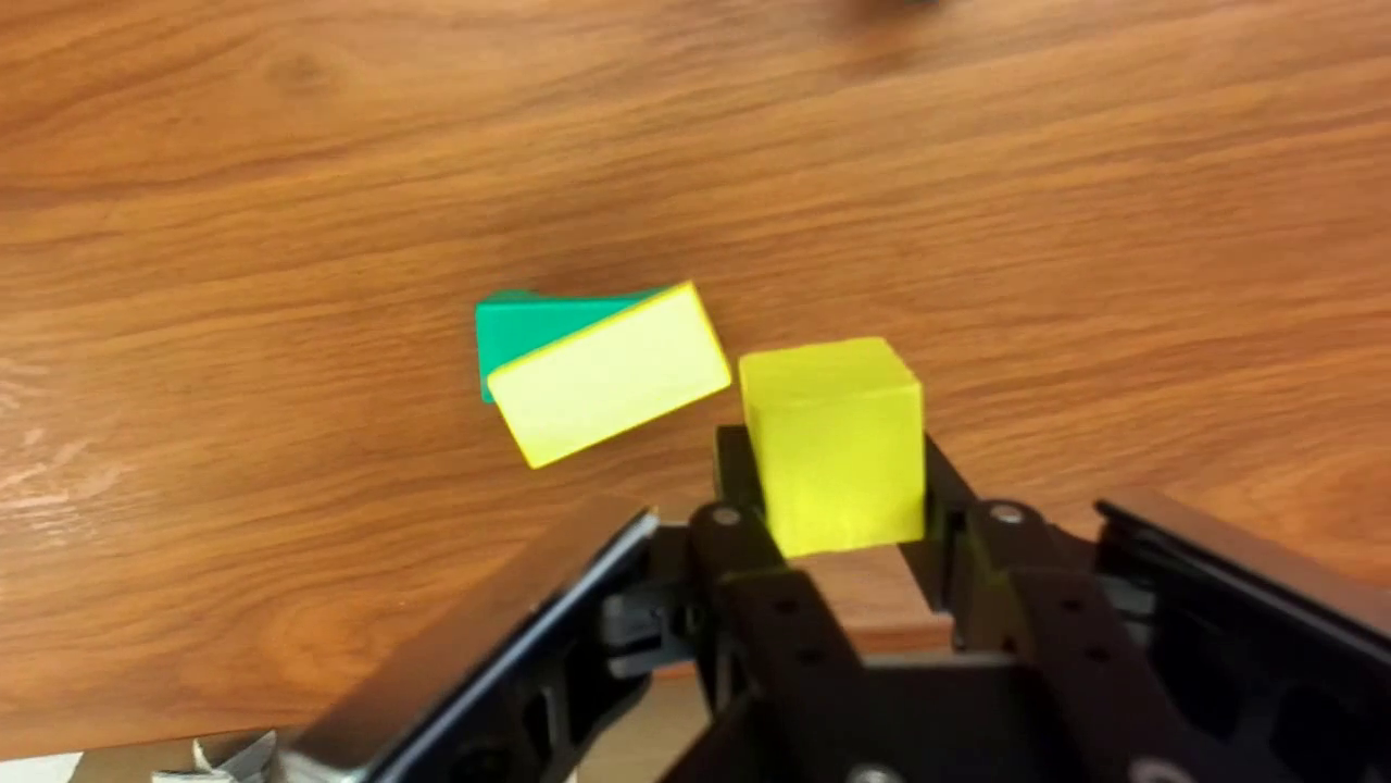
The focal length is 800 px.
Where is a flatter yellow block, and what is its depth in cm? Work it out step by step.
Position in the image: (635, 365)
Opposite edges: (507, 421), (713, 330)
Size in pixels = sqrt((713 - 507)^2 + (421 - 330)^2) = 225 px
Physical size: about 5.3 cm
Distance = focal length * physical size / size in pixels = 800 * 5.3 / 225 = 18.8 cm
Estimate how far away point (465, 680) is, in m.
0.090
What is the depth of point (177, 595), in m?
0.285
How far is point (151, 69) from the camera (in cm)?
23.7
